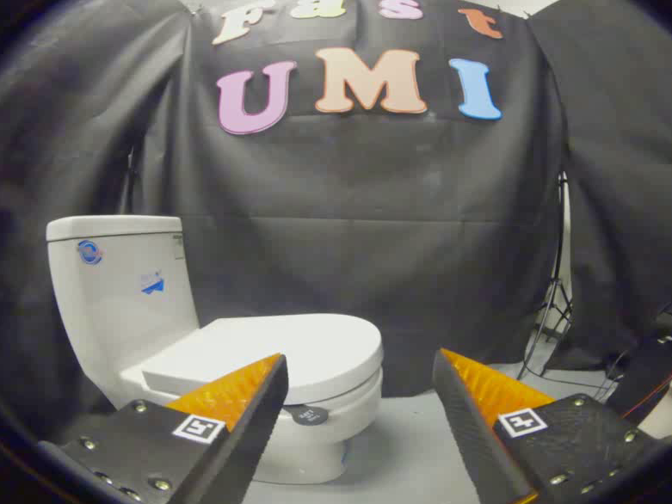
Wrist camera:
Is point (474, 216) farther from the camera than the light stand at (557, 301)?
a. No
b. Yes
a
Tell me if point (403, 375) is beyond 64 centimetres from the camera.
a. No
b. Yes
b
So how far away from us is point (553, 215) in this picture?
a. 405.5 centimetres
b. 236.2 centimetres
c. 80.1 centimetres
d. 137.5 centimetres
c
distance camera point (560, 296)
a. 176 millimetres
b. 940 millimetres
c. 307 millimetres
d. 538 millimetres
b
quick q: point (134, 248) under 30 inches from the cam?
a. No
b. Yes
b
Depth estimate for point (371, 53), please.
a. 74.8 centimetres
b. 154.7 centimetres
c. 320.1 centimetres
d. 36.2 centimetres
a
